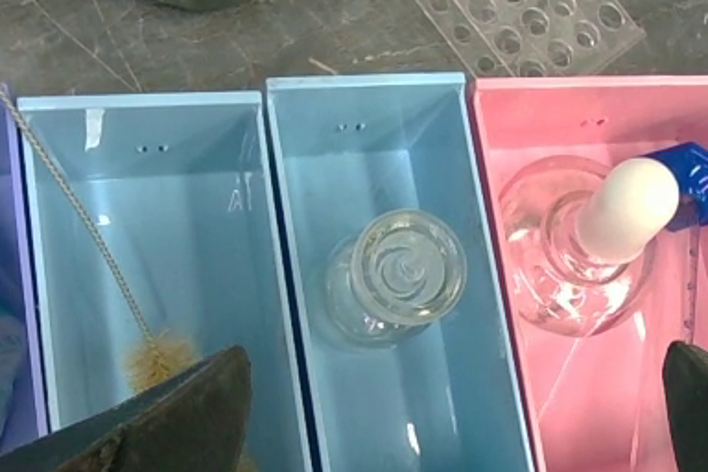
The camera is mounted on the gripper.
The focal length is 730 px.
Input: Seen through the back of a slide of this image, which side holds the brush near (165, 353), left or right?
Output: right
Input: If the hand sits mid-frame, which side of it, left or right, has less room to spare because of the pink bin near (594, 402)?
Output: right
